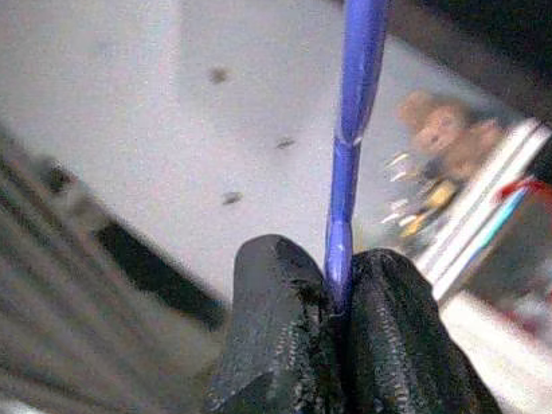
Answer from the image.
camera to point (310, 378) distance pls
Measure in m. Roughly 0.062 meters
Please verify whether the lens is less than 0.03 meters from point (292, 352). No
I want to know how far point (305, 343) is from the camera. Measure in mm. Roughly 66 millimeters
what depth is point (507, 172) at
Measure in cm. Roughly 89.0 centimeters
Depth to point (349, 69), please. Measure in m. Roughly 0.077 meters
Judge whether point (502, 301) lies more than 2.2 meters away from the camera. No
